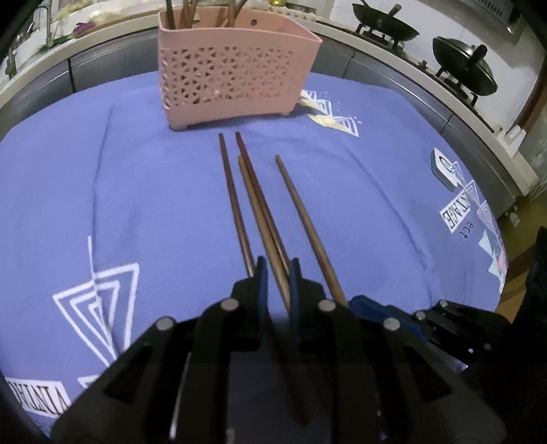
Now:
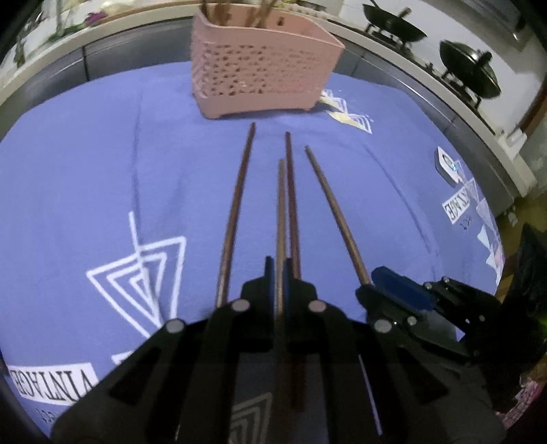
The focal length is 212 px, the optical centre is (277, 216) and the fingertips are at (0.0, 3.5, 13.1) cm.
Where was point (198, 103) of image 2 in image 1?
[166, 114]
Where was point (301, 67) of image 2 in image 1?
[273, 67]
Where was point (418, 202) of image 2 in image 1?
[411, 212]
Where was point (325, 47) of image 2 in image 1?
[299, 43]
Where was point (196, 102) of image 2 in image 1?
[165, 113]
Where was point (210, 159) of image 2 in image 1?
[170, 176]
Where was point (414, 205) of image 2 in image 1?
[406, 215]
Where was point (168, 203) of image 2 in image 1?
[123, 227]
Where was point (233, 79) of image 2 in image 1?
[196, 86]
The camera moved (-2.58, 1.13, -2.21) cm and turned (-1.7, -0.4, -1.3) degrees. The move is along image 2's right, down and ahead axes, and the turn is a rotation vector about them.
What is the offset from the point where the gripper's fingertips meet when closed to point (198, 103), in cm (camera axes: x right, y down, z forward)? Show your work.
Same point in image 1: (166, 114)
Lens distortion: too large to triangulate
Estimated depth ~ 20.0 cm
Right of the camera ~ -8.7 cm
Down from the camera ~ -12.6 cm
From the fingertips = (right, down, depth) - fingertips = (-8.7, -12.6, 20.0) - (0.0, 3.5, 13.1) = (-8.7, -16.1, 6.9) cm
Between the fingers? no
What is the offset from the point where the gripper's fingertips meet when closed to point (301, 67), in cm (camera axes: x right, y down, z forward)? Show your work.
Same point in image 1: (273, 67)
Lens distortion: too large to triangulate
Estimated depth ~ 18.9 cm
Right of the camera ~ 2.6 cm
Down from the camera ~ -16.3 cm
From the fingertips = (right, down, depth) - fingertips = (2.6, -16.3, 18.9) - (0.0, 3.5, 13.1) = (2.6, -19.8, 5.8) cm
Between the fingers? no
